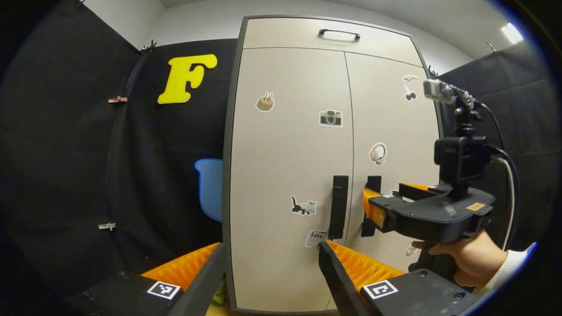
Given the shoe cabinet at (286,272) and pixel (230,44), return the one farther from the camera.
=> pixel (230,44)
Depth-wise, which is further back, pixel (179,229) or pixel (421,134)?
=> pixel (179,229)
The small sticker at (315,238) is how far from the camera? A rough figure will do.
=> about 37 cm
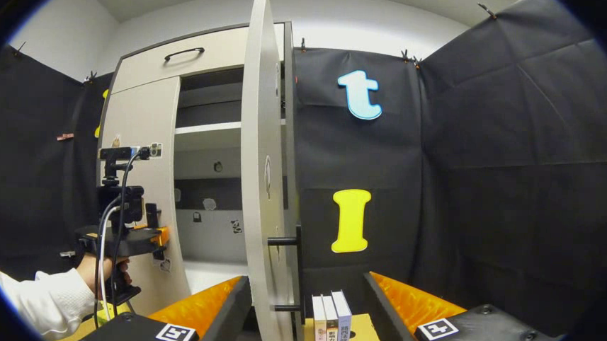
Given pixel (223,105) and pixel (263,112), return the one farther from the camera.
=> pixel (223,105)
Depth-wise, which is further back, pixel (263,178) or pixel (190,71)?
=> pixel (190,71)
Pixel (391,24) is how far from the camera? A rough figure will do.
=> about 106 cm
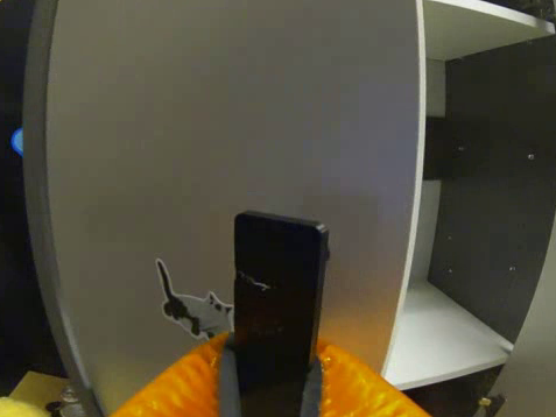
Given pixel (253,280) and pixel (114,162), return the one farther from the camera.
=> pixel (114,162)
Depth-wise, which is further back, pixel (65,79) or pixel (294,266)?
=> pixel (65,79)
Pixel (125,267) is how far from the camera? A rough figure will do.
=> about 16 cm
